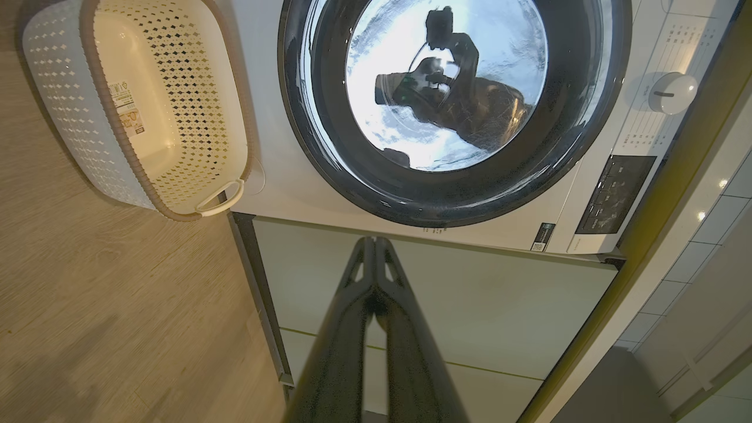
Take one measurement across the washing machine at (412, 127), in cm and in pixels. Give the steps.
True size ≈ 70.6 cm
Edges: (257, 127), (678, 127)
Apparent size = 678 − 257 = 421 px
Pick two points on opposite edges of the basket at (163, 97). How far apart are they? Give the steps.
True size ≈ 26.9 cm
Edges: (62, 138), (242, 66)
Apparent size = √((242 − 62)² + (138 − 66)²) = 194 px
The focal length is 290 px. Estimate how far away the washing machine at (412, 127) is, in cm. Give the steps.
Depth = focal length × true size / apparent size = 290 × 70.6 / 421 = 48.6 cm
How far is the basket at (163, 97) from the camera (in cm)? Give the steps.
Depth = focal length × true size / apparent size = 290 × 26.9 / 194 = 40.2 cm
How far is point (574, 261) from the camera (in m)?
0.55
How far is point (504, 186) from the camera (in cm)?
47.6
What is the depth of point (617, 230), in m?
0.52
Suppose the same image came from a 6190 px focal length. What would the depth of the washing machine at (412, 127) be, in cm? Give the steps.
Depth = focal length × true size / apparent size = 6190 × 70.6 / 421 = 1038.0 cm
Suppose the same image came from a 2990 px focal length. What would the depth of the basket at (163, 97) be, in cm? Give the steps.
Depth = focal length × true size / apparent size = 2990 × 26.9 / 194 = 414.6 cm
